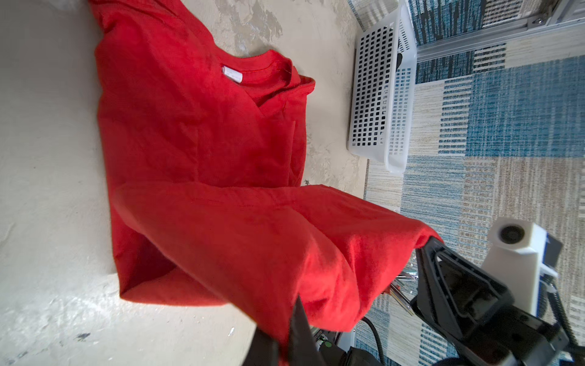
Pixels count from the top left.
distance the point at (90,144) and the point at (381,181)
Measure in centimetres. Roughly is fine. 73 cm
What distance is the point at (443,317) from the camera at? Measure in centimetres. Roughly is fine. 19 cm
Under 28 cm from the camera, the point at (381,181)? No
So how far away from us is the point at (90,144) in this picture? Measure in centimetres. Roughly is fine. 16 cm
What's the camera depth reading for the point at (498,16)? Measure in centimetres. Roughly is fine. 51 cm
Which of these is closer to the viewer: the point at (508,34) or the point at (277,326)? The point at (277,326)
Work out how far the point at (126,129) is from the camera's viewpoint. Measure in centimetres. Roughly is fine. 17 cm
